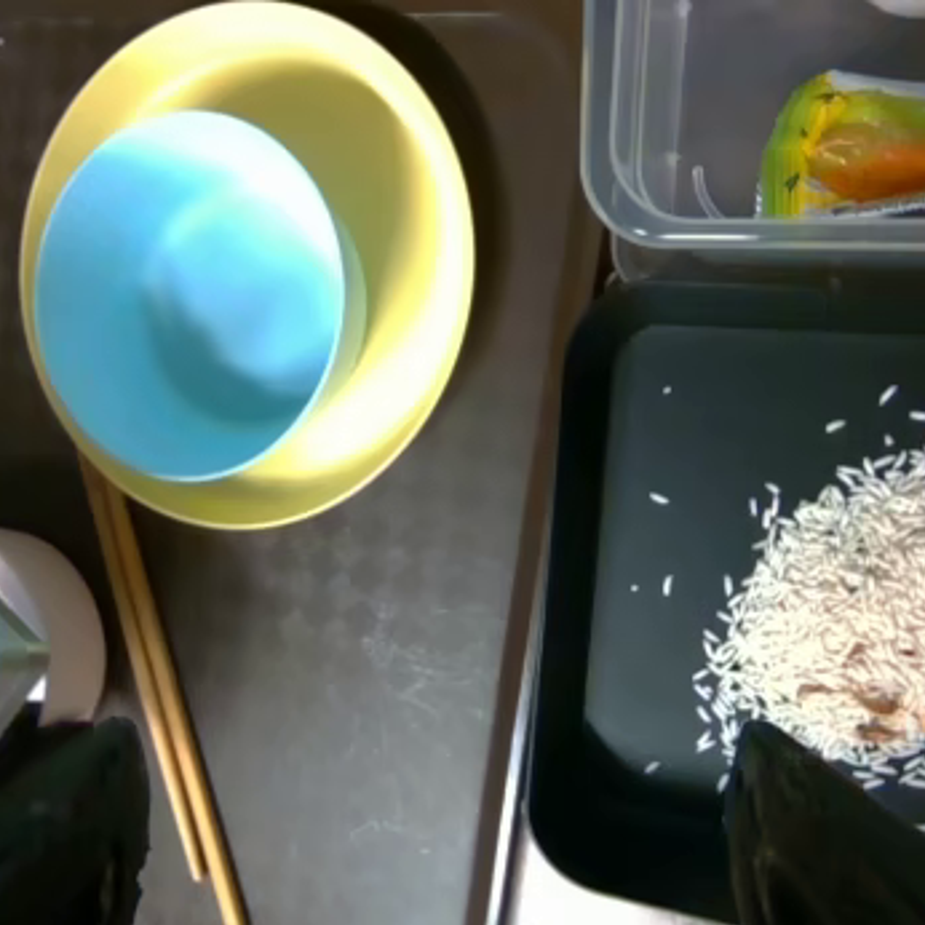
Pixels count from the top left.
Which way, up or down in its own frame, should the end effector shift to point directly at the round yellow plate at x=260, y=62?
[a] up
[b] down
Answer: a
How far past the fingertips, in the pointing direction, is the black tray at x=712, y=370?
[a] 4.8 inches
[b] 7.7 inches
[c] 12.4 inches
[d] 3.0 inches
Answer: b
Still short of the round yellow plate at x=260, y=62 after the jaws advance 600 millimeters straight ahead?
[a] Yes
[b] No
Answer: b
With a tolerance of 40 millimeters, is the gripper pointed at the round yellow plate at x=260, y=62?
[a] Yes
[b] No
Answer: b
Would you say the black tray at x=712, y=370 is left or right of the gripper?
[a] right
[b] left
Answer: a
